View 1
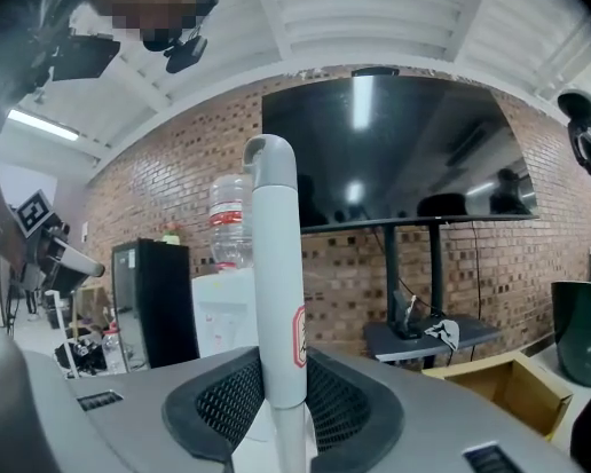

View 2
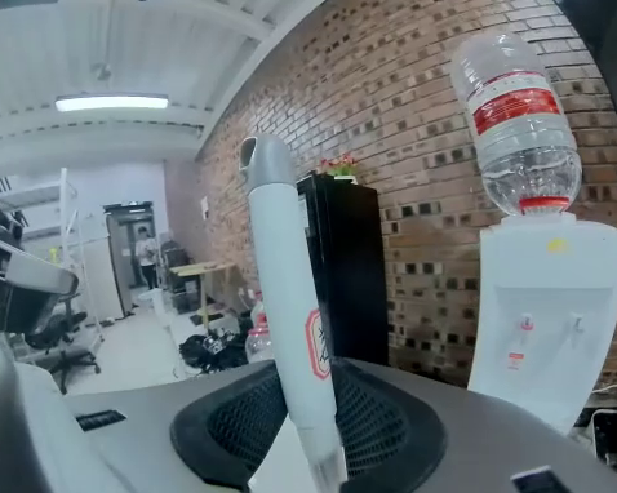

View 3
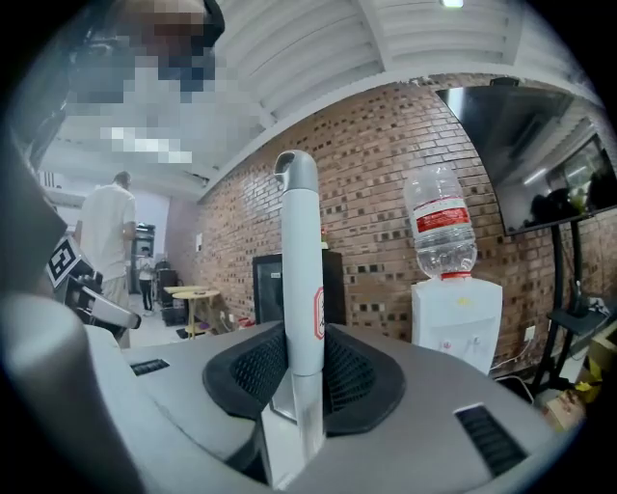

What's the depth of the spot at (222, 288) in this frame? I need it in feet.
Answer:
5.9
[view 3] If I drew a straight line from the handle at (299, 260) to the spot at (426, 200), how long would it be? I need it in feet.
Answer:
2.1
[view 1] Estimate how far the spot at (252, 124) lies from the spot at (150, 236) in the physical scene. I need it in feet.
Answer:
4.3
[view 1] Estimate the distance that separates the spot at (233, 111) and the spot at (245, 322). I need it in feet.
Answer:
5.3
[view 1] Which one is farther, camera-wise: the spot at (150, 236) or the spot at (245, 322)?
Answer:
spot at (150, 236)
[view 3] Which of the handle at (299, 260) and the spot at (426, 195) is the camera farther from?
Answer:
spot at (426, 195)
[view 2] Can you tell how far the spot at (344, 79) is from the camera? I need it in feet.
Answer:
2.9
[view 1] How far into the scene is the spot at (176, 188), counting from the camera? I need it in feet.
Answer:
4.3
